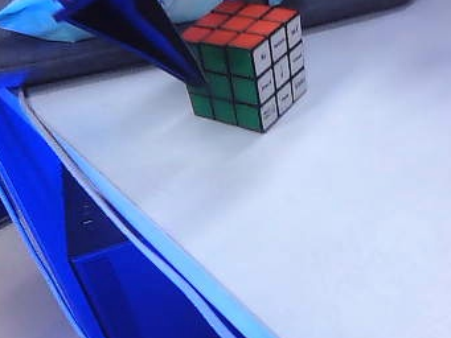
Not the length, the width: how wide is the cube at 246,48? Reply in plain English. Answer: I'd say 65 millimetres.
Depth estimate for the cube at 246,48, please. Reply in plain English. Answer: Approximately 347 millimetres.
